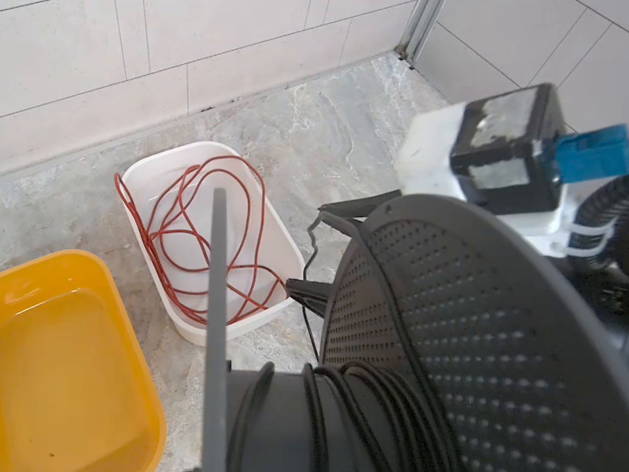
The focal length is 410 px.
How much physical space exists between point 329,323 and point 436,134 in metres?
0.08

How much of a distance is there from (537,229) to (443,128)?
0.163 ft

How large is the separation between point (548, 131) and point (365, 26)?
705mm

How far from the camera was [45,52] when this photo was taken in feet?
1.49

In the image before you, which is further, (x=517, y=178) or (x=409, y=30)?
(x=409, y=30)

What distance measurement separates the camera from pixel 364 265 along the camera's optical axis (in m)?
0.16

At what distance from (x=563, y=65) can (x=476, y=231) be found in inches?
28.49

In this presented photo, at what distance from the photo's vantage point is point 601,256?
0.724 ft

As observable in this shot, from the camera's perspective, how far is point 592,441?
0.256ft

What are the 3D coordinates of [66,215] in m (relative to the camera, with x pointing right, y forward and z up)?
(-0.334, 0.489, 0.027)

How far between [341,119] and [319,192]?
15.8 centimetres

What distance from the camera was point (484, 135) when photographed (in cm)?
16.0

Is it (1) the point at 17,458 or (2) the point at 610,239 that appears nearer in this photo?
(2) the point at 610,239

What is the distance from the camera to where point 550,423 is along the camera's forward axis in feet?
0.28

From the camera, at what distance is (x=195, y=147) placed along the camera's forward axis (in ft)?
1.72

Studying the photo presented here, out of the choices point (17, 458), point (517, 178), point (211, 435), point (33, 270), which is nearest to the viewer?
point (211, 435)

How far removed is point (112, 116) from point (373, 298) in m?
0.57

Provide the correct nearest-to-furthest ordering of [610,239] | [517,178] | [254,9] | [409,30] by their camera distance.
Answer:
[517,178], [610,239], [254,9], [409,30]

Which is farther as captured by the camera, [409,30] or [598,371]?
[409,30]

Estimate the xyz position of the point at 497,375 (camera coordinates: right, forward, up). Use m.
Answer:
(0.037, 0.100, -0.028)

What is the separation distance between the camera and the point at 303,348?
0.48m

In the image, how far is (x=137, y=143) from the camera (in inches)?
23.15

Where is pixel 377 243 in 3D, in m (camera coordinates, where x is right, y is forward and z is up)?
(0.020, 0.156, -0.003)
